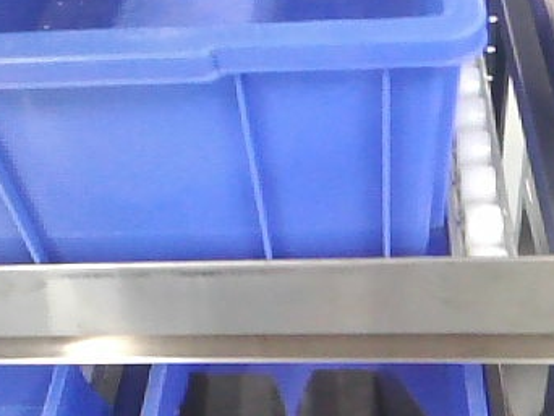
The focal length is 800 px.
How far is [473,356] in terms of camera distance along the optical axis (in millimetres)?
470

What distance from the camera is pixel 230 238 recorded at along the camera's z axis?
0.448 m

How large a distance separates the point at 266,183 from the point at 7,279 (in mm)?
175

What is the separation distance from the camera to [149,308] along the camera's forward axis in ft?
1.579

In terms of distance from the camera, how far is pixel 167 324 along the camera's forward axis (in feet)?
1.607

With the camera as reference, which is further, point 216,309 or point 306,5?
point 306,5

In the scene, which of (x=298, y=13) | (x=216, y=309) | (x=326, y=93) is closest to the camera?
(x=326, y=93)

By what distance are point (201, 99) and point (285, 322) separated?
16.1 cm

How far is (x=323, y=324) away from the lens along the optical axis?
472 millimetres

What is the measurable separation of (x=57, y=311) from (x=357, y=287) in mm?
185

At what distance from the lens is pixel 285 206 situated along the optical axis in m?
0.427

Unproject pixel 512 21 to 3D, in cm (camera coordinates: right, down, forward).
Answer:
(19.9, -15.8, 67.6)

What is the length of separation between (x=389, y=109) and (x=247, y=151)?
2.93 inches

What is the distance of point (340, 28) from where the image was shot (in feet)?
1.143

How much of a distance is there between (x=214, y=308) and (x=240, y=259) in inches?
1.46

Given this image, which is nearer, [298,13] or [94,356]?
[94,356]

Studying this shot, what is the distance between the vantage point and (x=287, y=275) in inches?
17.66

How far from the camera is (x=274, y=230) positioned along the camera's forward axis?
440mm

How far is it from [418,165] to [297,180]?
0.063 metres

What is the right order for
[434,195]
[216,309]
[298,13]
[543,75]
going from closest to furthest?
[434,195] < [216,309] < [543,75] < [298,13]

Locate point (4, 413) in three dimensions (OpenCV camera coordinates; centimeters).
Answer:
(-32.6, 24.7, 96.6)

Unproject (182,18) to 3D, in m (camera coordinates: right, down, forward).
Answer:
(-0.080, -0.160, 0.678)
